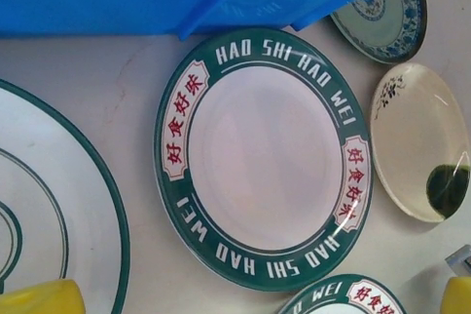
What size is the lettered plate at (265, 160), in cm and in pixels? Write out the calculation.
Actual size ≈ 17.6 cm
Opposite edges: (248, 29), (277, 290)
Apparent size = sqrt((277 - 248)^2 + (290 - 29)^2) = 263 px
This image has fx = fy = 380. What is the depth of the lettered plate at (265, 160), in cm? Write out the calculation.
Depth = focal length * actual size / apparent size = 380 * 17.6 / 263 = 25.4 cm
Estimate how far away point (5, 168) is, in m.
0.185
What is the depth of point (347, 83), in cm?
33.6
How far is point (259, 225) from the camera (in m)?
0.261
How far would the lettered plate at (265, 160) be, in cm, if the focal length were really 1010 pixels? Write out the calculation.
Depth = focal length * actual size / apparent size = 1010 * 17.6 / 263 = 67.6 cm
